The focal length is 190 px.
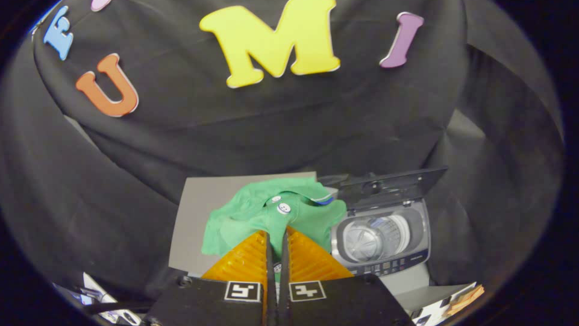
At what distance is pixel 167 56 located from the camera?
391 mm

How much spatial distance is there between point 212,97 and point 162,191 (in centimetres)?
87.8

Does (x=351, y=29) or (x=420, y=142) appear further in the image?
(x=420, y=142)

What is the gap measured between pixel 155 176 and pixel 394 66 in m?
1.313

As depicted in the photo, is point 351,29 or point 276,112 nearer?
point 351,29

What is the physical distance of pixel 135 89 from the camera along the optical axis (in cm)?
45.4

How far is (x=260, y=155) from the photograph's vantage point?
943 mm

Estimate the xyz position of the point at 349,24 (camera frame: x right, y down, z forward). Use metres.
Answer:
(0.181, -0.446, 0.391)

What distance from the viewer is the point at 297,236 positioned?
0.128 meters

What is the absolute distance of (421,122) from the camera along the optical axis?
776 millimetres

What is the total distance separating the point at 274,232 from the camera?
136mm

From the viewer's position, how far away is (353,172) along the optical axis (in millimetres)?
1218

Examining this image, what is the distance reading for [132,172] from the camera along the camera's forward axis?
853mm

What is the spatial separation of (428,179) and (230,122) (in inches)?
29.05

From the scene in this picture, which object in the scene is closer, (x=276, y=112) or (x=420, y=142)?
(x=276, y=112)

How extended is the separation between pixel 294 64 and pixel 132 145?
81.6cm

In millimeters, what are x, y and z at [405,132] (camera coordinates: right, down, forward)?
(632, -180, 902)
